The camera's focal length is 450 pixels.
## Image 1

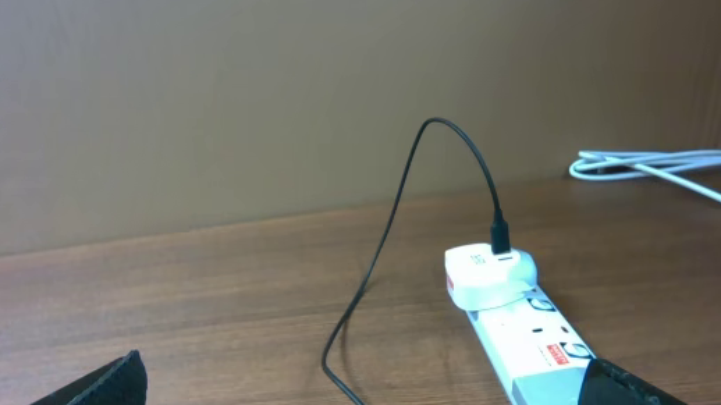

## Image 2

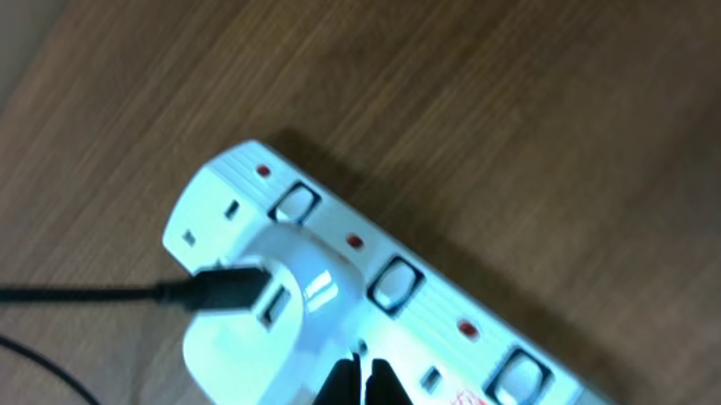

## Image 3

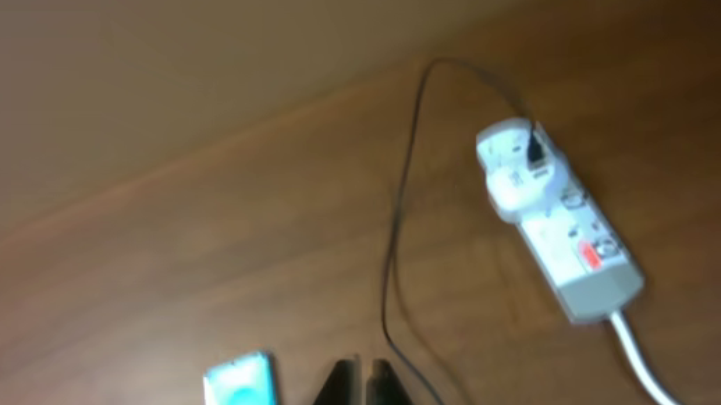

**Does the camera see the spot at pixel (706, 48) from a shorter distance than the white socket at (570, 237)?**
no

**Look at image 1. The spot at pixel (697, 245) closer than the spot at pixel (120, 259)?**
yes

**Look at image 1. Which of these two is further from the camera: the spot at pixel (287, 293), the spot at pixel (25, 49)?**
the spot at pixel (25, 49)

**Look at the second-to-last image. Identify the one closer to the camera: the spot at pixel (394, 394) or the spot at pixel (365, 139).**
the spot at pixel (394, 394)

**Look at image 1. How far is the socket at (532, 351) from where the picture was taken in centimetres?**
30.5 centimeters

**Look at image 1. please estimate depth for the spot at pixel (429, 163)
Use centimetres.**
61.9 centimeters

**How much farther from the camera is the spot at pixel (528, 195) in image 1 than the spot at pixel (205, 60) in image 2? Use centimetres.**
33.9 centimeters

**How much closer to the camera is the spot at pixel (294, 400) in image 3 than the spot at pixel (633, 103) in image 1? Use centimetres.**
17.7 centimeters

